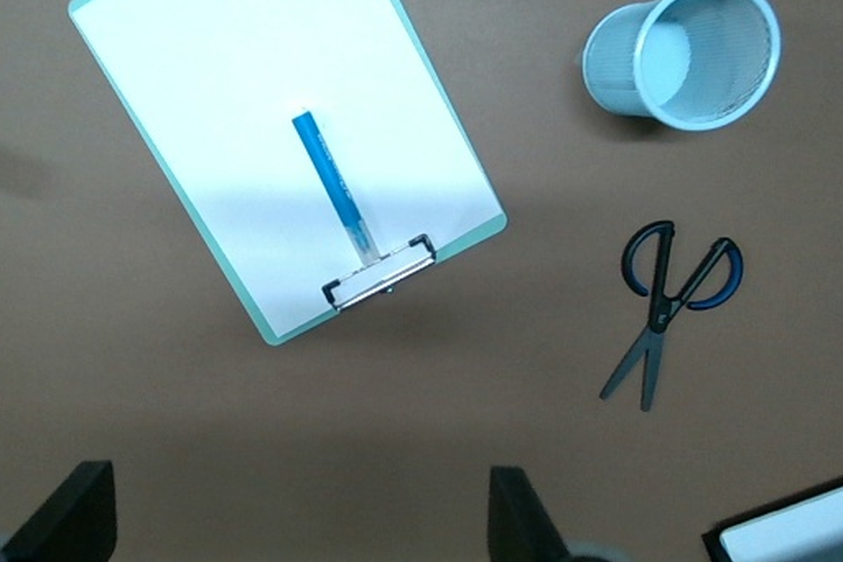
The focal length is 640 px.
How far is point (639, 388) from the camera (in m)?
0.540
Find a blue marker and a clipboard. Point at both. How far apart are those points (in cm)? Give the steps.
Blue marker: at (307, 131), depth ≈ 48.1 cm
Clipboard: at (267, 17), depth ≈ 47.3 cm
Offset across the image ≈ 8.8 cm
Depth offset = 48.1 - 47.3 = 0.8 cm
Distance = sqrt(offset across the image^2 + depth offset^2) = sqrt(8.8^2 + 0.8^2) = 8.8 cm
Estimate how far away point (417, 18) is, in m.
0.474
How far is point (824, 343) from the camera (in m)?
0.529
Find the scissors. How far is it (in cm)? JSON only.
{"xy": [647, 346], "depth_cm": 52.9}
